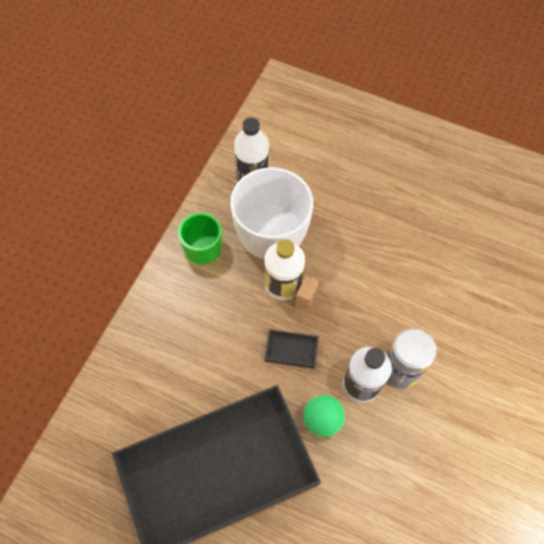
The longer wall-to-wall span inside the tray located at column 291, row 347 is 0.08m.
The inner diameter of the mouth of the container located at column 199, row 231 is 0.07m.
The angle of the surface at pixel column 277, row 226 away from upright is 90°.
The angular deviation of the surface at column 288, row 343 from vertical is 90°.
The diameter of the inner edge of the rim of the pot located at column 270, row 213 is 0.14m.
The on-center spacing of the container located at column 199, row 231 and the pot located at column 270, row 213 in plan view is 0.13m.
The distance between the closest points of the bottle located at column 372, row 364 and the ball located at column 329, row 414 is 0.03m.
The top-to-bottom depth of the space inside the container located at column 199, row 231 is 0.05m.
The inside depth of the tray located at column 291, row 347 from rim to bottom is 0.01m.
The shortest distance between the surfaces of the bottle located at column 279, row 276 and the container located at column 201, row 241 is 0.09m.
